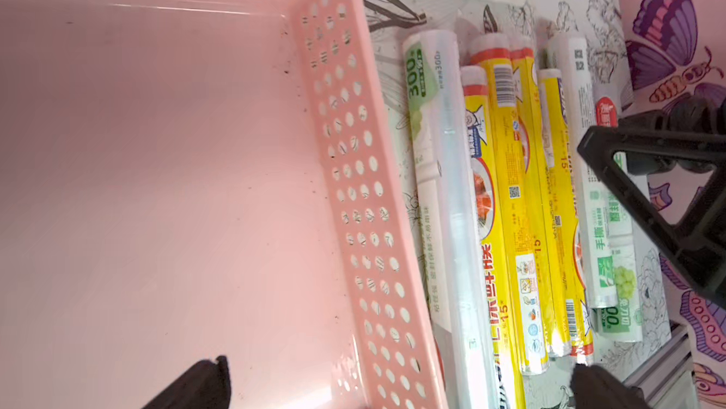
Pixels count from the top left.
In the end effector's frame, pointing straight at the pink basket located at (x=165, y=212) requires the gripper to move down.
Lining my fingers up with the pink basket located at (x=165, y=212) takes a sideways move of 13.5 centimetres to the left.
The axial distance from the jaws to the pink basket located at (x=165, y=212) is 11.7 centimetres.
